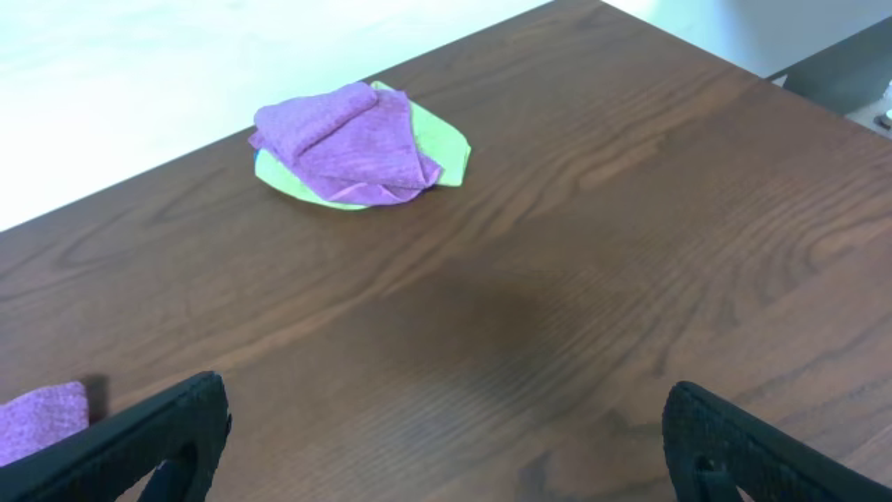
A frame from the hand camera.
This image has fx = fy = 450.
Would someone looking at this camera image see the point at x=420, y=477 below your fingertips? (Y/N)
Y

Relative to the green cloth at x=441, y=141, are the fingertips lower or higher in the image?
Lower

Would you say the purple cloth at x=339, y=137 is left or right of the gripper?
Left

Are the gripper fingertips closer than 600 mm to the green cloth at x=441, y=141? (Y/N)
Y

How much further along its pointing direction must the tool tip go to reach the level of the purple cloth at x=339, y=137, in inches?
15.2 in

